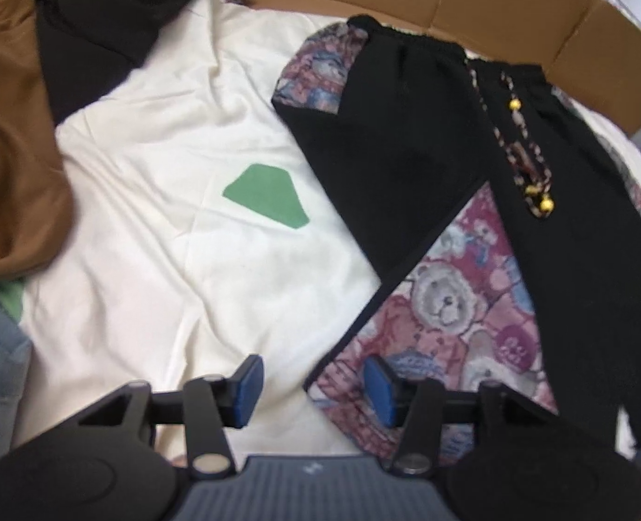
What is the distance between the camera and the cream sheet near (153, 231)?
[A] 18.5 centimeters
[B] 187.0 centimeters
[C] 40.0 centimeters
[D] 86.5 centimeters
[A] 18.5 centimeters
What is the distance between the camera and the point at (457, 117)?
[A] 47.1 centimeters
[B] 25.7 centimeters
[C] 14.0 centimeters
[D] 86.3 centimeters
[B] 25.7 centimeters
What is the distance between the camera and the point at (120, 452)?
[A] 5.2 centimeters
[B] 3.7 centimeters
[A] 5.2 centimeters
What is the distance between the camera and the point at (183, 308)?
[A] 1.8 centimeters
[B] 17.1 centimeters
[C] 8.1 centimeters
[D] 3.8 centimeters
[B] 17.1 centimeters
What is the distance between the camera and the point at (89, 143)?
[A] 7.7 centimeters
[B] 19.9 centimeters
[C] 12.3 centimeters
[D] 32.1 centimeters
[B] 19.9 centimeters
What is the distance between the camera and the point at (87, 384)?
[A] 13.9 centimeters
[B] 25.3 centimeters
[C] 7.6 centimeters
[A] 13.9 centimeters
